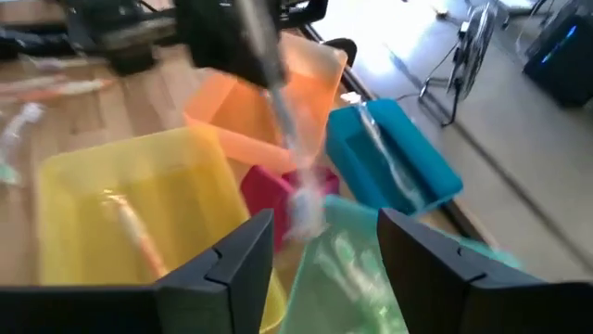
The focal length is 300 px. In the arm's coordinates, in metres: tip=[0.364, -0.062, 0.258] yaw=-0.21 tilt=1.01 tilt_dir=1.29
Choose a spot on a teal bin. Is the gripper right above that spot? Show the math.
Teal bin: at (347, 264)
Spot straight below the gripper: (283, 331)
Offset right in the image ≈ 0.074 m
Offset up in the image ≈ 0.073 m
Image right, in the arm's axes = (cos(yaw), sin(yaw)) = (cos(-0.21), sin(-0.21)) = (0.978, -0.208)
Image up, in the arm's axes = (-sin(yaw), cos(yaw)) = (0.208, 0.978)
Move = offset right × image right + offset up × image up = 0.074 × (0.978, -0.208) + 0.073 × (0.208, 0.978) = (0.088, 0.056) m
Target = tip + move = (0.364, -0.062) + (0.088, 0.056) = (0.452, -0.006) m
Distance to move = √(0.088² + 0.056²) = 0.104 m
Lined up (within 0.02 m)? 0.104 ≥ 0.02, so no
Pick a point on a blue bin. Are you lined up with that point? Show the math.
Blue bin: at (394, 161)
Spot straight below the gripper: (283, 331)
Offset right in the image ≈ 0.162 m
Offset up in the image ≈ 0.235 m
Image right, in the arm's axes = (cos(yaw), sin(yaw)) = (cos(-0.21), sin(-0.21)) = (0.978, -0.208)
Image up, in the arm's axes = (-sin(yaw), cos(yaw)) = (0.208, 0.978)
Move = offset right × image right + offset up × image up = 0.162 × (0.978, -0.208) + 0.235 × (0.208, 0.978) = (0.207, 0.196) m
Target = tip + move = (0.364, -0.062) + (0.207, 0.196) = (0.571, 0.134) m
Distance to move = √(0.207² + 0.196²) = 0.285 m
Lined up (within 0.02 m)? 0.285 ≥ 0.02, so no
